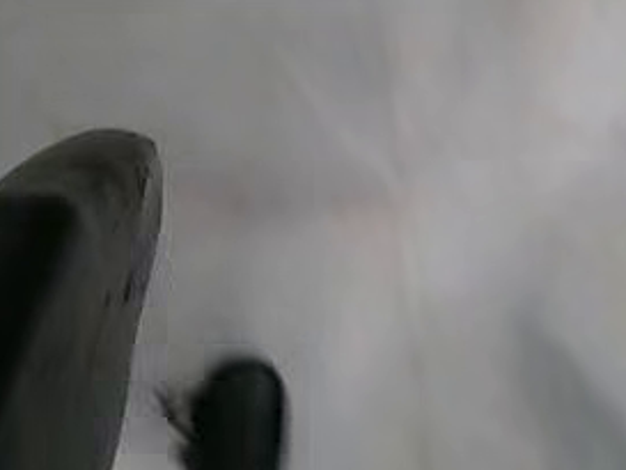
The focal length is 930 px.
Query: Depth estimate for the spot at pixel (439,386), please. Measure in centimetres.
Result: 70.5
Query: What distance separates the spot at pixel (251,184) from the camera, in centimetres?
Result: 68.0
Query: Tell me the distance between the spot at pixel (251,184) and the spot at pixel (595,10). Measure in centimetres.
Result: 29.3
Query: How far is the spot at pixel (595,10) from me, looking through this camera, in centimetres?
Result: 69.2
